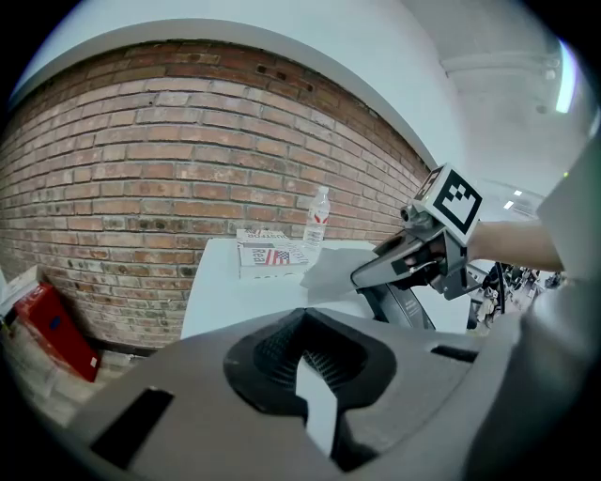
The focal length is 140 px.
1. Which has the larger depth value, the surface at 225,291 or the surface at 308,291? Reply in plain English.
The surface at 308,291.
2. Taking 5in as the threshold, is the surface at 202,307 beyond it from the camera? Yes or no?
Yes
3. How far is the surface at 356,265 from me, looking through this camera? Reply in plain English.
The camera is 7.7in from the surface at 356,265.
